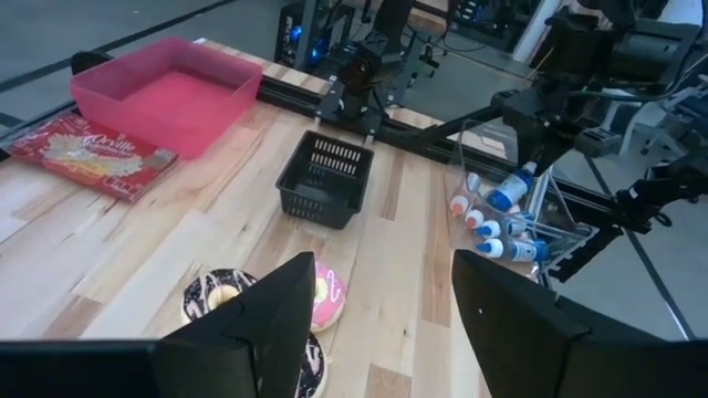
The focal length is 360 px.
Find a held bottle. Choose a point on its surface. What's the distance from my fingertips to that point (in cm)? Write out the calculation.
Where the fingertips would meet: at (389, 264), depth ≈ 11.0 cm
Held bottle: at (511, 188), depth ≈ 53.9 cm
Ahead = object depth - fingertip depth = 53.9 - 11.0 = 42.9 cm
Right of the fingertips ≈ 22.4 cm
Down from the fingertips ≈ -4.0 cm
Straight-line distance = sqrt(ahead^2 + right^2 + down^2) = sqrt(42.9^2 + 22.4^2 + (-4.0)^2) = 48.6 cm
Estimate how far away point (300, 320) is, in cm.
8.6
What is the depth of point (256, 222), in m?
0.474
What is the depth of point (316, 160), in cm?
59.2
